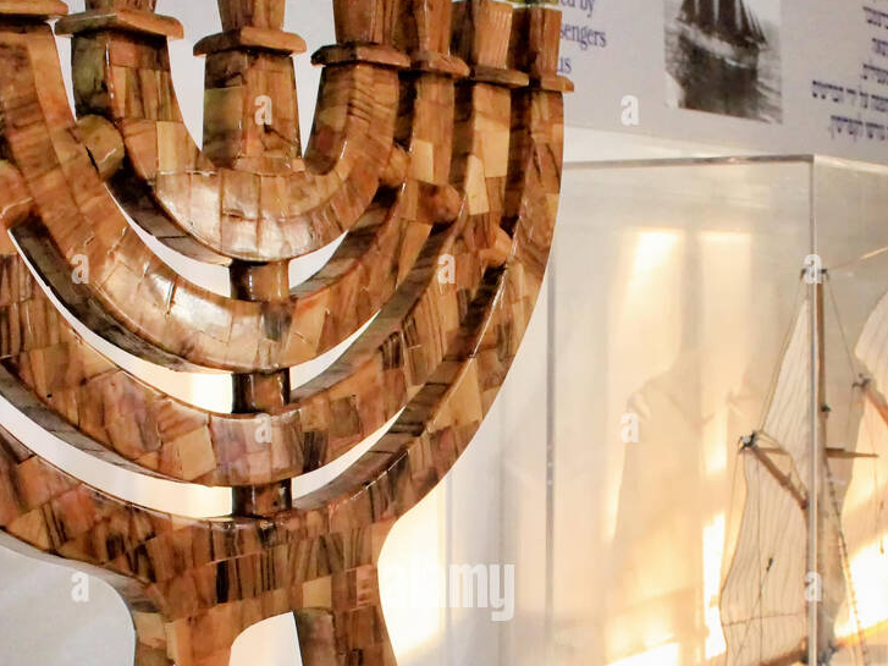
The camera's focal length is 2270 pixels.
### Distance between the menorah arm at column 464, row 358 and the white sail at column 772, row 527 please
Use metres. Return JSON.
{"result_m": 0.41}

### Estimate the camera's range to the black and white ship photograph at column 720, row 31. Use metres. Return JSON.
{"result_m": 1.76}

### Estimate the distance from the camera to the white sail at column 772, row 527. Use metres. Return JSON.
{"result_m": 1.50}

